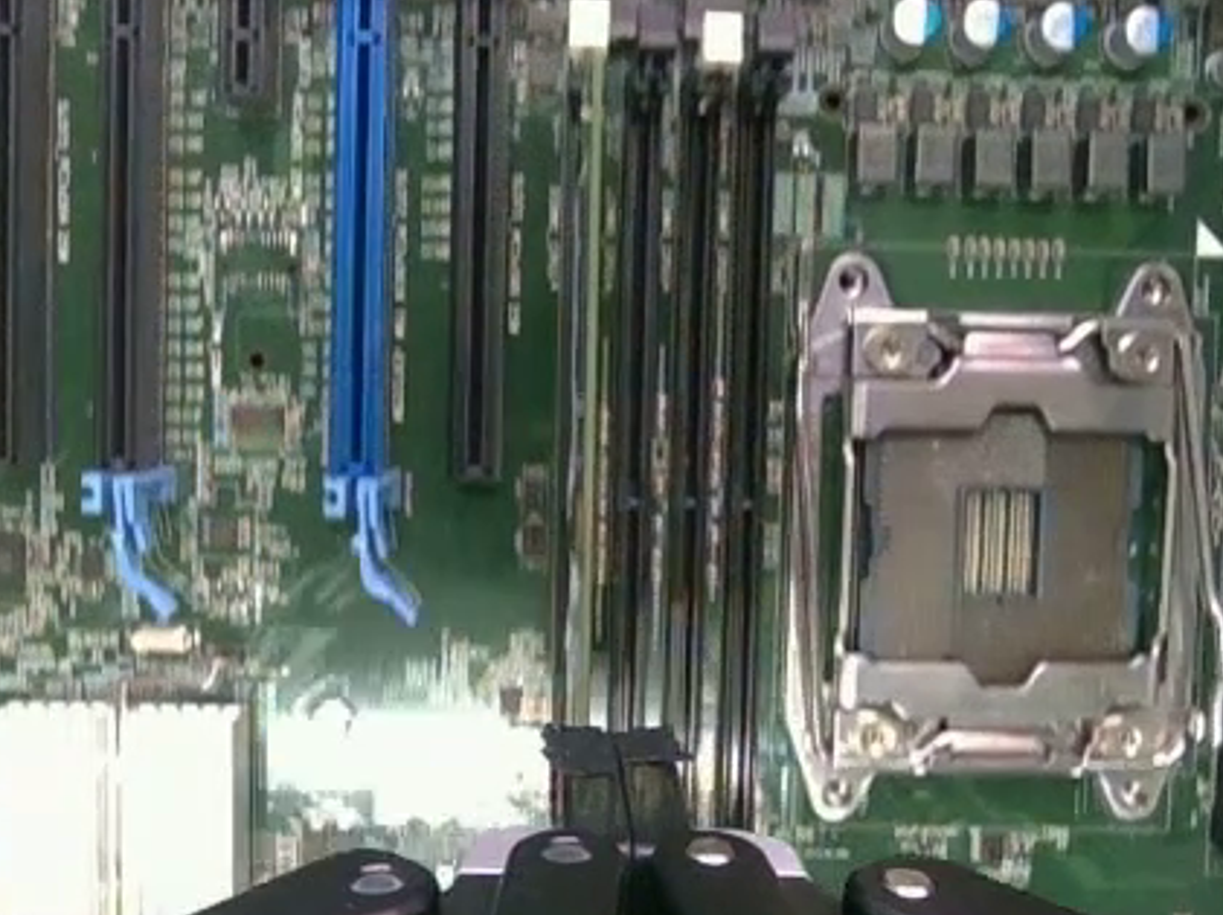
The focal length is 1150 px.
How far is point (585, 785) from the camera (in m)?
0.134
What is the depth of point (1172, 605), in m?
0.209
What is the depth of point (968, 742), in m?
0.207
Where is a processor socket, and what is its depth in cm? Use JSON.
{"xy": [1018, 567], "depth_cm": 20.8}
